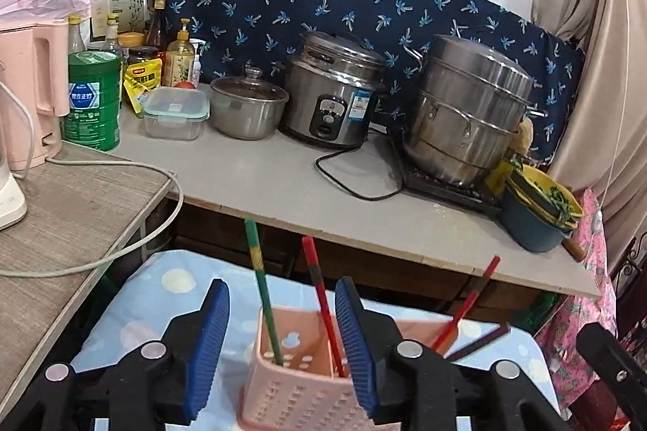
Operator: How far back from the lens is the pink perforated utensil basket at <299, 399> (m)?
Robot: About 0.235 meters.
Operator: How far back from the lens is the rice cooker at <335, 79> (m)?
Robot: About 0.721 meters.
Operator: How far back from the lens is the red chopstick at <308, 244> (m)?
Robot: About 0.244 meters.
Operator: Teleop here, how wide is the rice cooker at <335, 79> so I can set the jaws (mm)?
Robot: About 229 millimeters.
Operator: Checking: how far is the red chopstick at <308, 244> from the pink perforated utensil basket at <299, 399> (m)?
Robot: About 0.128 meters.
